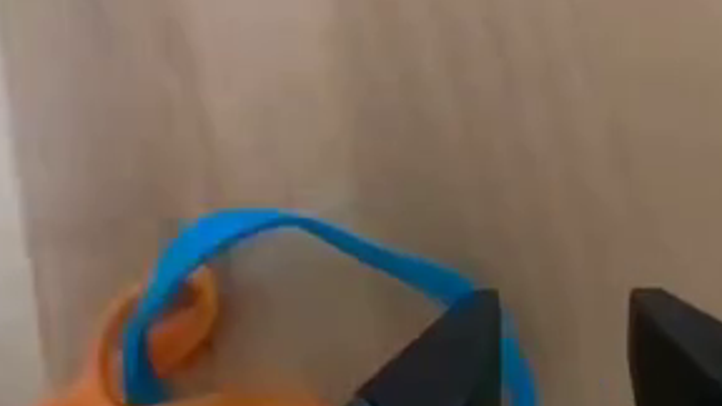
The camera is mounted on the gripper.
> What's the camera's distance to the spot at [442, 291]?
Approx. 0.129 m.
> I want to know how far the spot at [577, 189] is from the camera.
Approx. 0.135 m.
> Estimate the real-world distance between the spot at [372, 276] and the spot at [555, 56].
Approx. 0.048 m.
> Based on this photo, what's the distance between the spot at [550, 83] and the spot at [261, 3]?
Approx. 0.049 m.
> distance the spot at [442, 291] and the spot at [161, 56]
Approx. 0.055 m.
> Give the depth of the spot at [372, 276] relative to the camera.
Approx. 0.128 m.
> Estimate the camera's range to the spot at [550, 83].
Approx. 0.135 m.
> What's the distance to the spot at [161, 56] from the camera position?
Approx. 0.123 m.
